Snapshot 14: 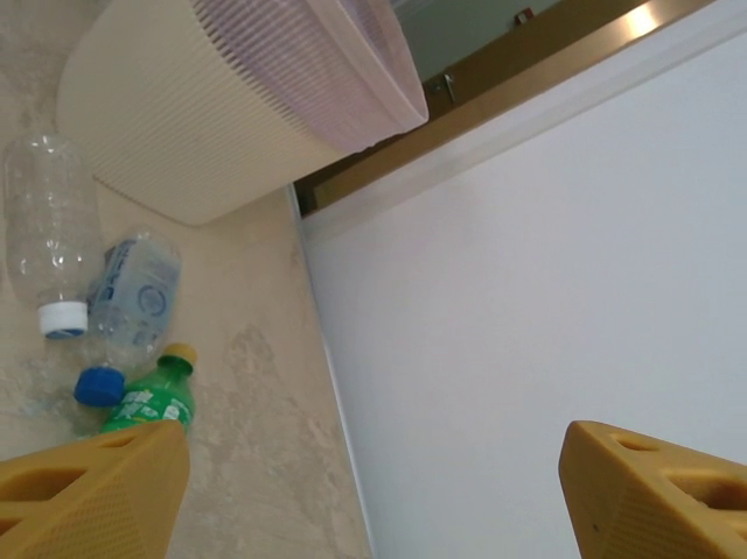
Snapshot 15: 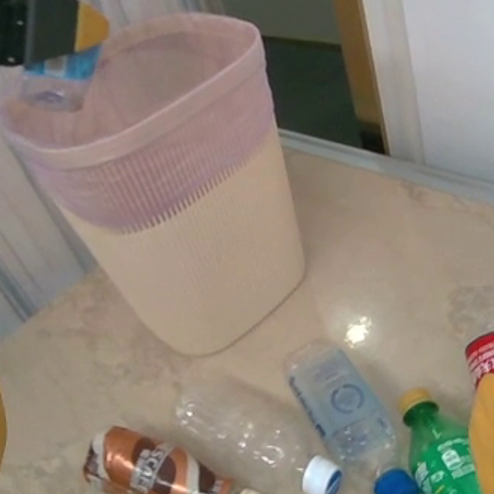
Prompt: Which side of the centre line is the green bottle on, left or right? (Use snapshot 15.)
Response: right

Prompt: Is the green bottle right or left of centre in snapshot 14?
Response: left

